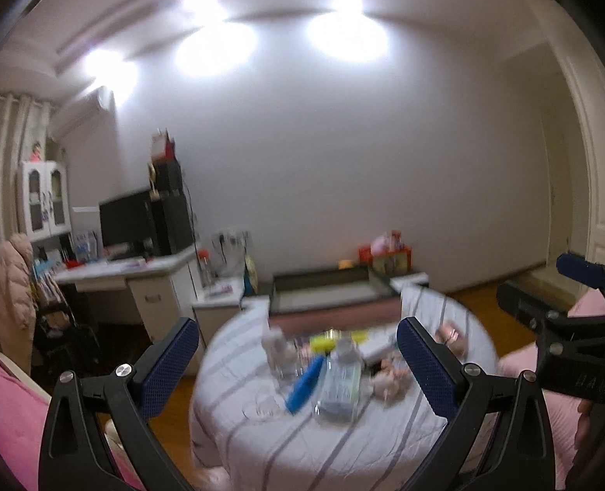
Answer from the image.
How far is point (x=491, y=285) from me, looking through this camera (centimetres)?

183 cm.

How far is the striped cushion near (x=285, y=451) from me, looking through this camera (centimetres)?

20 cm.

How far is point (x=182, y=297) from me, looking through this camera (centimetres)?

117 cm.

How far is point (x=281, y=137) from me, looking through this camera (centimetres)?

149 cm.

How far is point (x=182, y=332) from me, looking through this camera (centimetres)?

9 cm.

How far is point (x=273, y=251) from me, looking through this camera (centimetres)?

164 cm.

